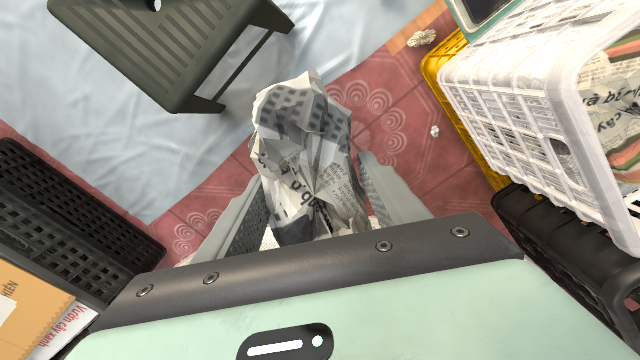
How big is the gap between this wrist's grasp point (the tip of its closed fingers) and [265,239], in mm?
271

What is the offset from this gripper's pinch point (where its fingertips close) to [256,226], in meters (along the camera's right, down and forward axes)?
(-0.032, 0.029, -0.046)

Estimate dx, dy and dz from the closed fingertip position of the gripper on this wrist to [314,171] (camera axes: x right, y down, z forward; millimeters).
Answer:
(1, -3, -39)

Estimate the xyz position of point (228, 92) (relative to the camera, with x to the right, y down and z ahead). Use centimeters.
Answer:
(-24.7, -23.6, 65.6)

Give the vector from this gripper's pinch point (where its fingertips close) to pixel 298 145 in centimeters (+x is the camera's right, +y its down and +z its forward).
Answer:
(-0.7, -1.6, -5.6)

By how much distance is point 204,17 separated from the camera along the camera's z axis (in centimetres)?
38.8

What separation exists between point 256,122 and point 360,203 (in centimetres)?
8.7

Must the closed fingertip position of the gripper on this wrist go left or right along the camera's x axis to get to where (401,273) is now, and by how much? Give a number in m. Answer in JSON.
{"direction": "right", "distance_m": 0.024}

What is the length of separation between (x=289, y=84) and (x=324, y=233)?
0.098m

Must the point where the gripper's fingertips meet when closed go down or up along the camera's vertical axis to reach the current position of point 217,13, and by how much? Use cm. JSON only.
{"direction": "up", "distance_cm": 26.2}

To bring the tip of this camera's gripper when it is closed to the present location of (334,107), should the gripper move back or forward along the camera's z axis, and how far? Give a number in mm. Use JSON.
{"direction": "back", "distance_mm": 46}

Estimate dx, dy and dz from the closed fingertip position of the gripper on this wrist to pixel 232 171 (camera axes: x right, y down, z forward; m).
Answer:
(-0.267, -0.024, 0.567)

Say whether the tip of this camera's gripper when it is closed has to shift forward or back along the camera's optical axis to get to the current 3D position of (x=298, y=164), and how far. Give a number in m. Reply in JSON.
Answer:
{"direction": "back", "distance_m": 0.041}

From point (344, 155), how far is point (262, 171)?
0.052 metres

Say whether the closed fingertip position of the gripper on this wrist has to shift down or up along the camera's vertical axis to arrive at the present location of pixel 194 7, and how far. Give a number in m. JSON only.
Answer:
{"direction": "up", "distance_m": 0.270}

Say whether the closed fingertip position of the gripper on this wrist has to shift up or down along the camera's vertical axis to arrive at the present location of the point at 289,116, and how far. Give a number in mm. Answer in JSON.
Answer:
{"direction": "up", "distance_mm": 33}

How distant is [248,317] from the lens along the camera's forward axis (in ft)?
0.179

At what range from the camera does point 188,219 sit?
81.9 centimetres

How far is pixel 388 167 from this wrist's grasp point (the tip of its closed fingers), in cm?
6.3

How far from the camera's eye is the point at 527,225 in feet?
1.592
